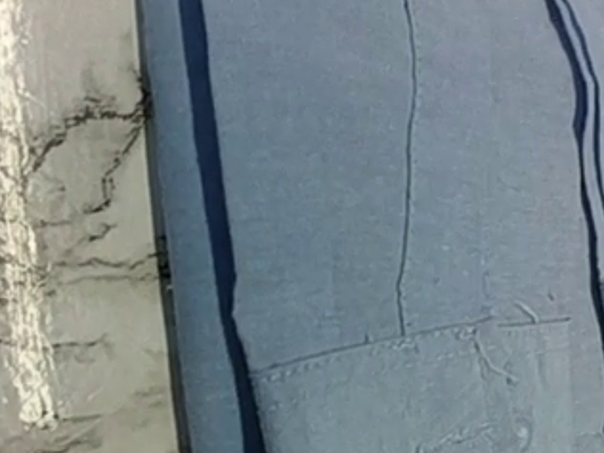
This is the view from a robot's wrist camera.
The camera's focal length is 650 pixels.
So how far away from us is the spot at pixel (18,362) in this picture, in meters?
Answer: 0.100 m
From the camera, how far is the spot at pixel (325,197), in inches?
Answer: 5.1 in
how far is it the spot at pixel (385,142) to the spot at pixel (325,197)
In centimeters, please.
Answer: 1.9 cm
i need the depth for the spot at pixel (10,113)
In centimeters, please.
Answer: 10.3 cm
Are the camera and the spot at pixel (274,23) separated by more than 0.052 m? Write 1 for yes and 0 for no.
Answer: 1
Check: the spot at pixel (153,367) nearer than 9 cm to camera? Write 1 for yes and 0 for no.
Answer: 0
